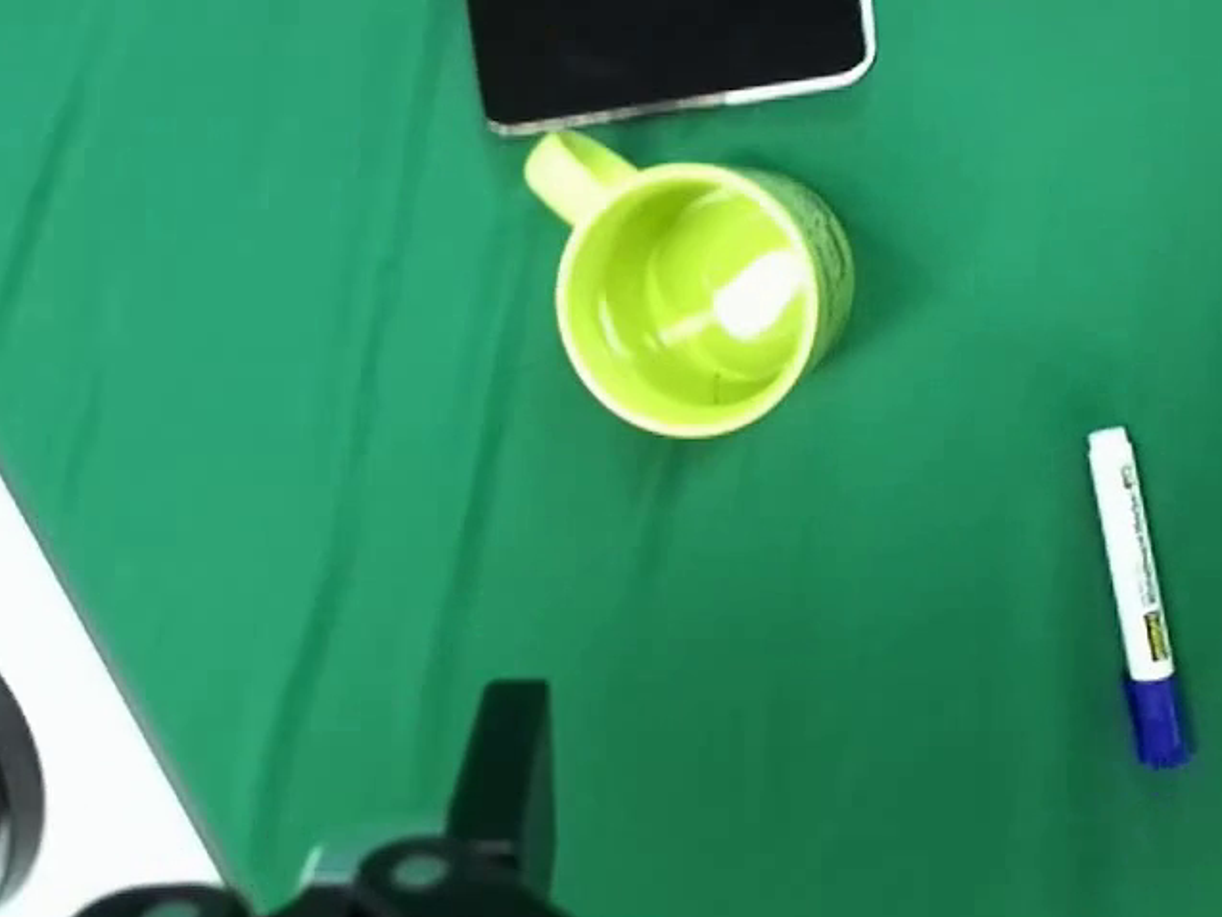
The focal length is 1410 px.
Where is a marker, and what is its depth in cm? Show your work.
Pixel: (1140, 593)
Edge pixels: (1106, 428), (1166, 768)
Size in pixels = sqrt((1166 - 1106)^2 + (768 - 428)^2) = 345 px
Physical size ≈ 13.0 cm
Depth = focal length * physical size / size in pixels = 1410 * 13.0 / 345 = 53.1 cm
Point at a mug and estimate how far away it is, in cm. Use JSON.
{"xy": [695, 298], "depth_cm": 53.5}
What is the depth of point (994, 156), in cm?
50.1
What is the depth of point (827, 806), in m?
0.585
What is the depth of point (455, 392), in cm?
58.0
